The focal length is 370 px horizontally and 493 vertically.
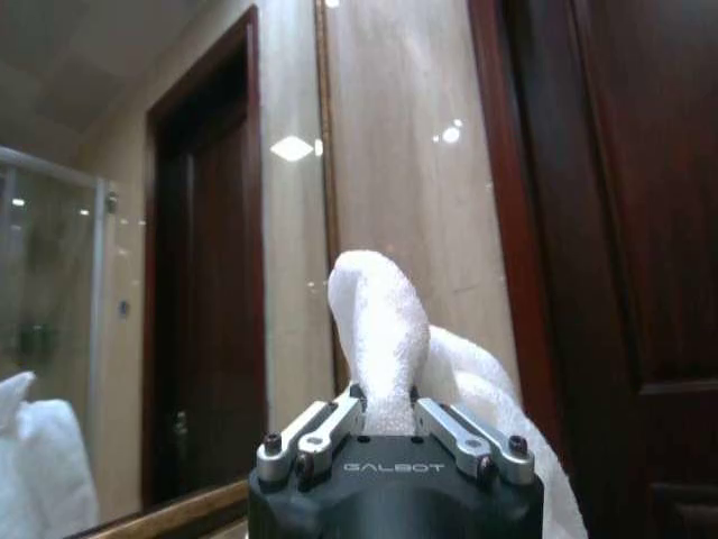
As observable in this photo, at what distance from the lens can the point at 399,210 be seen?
96.9 centimetres

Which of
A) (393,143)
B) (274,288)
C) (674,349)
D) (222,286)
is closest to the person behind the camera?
(674,349)

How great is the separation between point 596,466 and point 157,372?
4.959 ft

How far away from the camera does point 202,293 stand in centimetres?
150.3

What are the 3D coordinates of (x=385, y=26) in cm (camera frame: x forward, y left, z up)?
(106.3, -6.0, 53.6)

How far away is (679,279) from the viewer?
709mm

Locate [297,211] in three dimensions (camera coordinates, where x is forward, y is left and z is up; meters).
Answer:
(1.176, 0.214, 0.146)

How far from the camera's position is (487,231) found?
0.835 meters

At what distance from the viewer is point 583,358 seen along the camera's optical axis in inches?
30.60

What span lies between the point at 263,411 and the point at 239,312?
0.331m

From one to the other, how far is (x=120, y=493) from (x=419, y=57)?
1679 mm

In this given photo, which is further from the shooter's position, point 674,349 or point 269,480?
point 674,349

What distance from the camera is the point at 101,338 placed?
1738 millimetres

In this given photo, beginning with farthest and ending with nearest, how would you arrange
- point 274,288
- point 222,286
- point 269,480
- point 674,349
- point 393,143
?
point 222,286 → point 274,288 → point 393,143 → point 674,349 → point 269,480

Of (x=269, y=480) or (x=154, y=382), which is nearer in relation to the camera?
(x=269, y=480)

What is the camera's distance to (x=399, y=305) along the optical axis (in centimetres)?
22.5

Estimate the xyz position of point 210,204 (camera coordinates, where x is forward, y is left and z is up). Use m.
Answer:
(1.571, 0.664, 0.217)

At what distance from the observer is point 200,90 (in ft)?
5.121

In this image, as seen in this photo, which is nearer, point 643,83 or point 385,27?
point 643,83

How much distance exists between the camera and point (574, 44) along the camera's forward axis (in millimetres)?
853

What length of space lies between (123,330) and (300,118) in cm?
114.6

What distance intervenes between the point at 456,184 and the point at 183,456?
4.253 feet

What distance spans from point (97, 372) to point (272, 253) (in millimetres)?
1128
